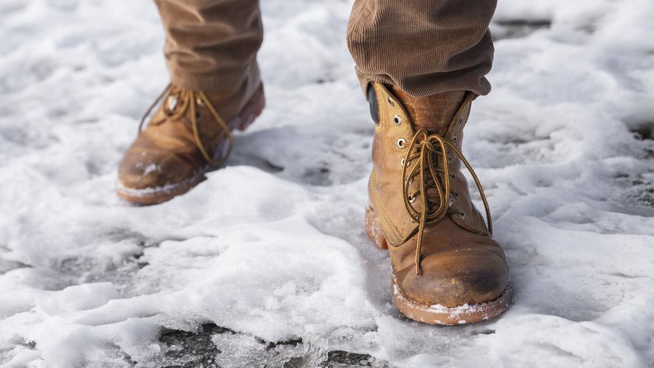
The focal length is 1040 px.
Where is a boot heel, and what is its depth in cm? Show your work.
Location: (375, 229)
Opposite edges: (368, 206), (382, 249)
Size in the image = sqrt((382 - 368)^2 + (249 - 206)^2) = 45 px
Real size: about 4.9 cm
Depth = focal length * real size / size in the image = 1040 * 4.9 / 45 = 113.2 cm
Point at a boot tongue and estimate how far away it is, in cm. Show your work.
Location: (431, 109)
Opposite edges: (393, 93), (458, 110)
Size in the image = sqrt((458 - 393)^2 + (110 - 93)^2) = 67 px
Real size: about 6.8 cm
Depth = focal length * real size / size in the image = 1040 * 6.8 / 67 = 105.6 cm
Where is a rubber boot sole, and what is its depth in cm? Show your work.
Location: (199, 176)
Opposite edges: (138, 204), (264, 104)
Size in the image = sqrt((264 - 138)^2 + (204 - 104)^2) = 161 px
Real size: about 20.1 cm
Depth = focal length * real size / size in the image = 1040 * 20.1 / 161 = 129.8 cm
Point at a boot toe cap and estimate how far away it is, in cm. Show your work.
Location: (456, 279)
Opposite edges: (399, 285), (507, 274)
Size in the image = sqrt((507 - 399)^2 + (285 - 274)^2) = 109 px
Real size: about 10.4 cm
Depth = focal length * real size / size in the image = 1040 * 10.4 / 109 = 99.2 cm
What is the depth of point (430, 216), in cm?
104.1
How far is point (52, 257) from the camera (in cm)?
116.5
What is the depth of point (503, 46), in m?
1.648
